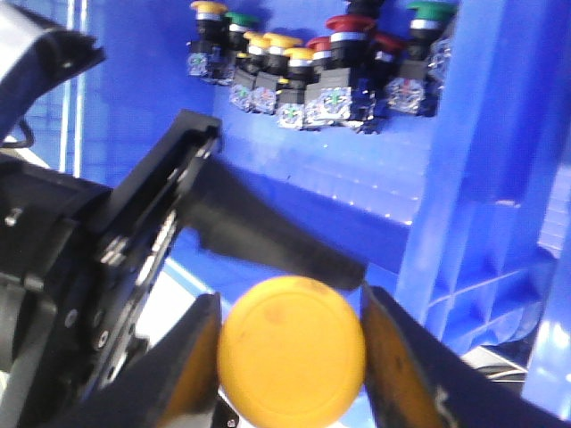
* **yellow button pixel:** 292,349
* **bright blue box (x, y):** 464,223
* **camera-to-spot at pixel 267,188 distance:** 48.5 cm.
